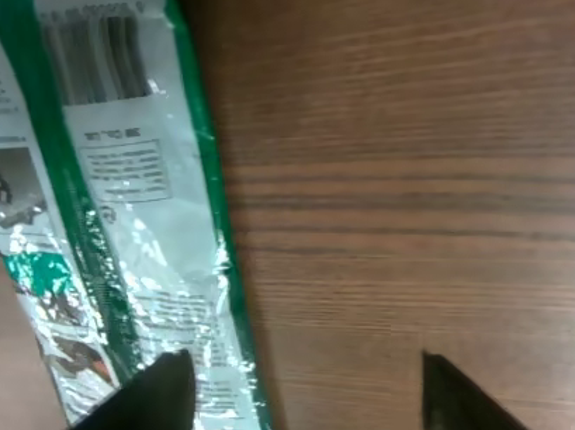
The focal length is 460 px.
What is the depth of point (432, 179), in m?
0.15
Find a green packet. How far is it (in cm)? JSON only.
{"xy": [45, 47], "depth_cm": 16.0}
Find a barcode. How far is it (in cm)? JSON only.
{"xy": [90, 41], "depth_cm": 15.5}
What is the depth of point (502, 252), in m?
0.16
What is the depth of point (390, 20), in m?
0.14
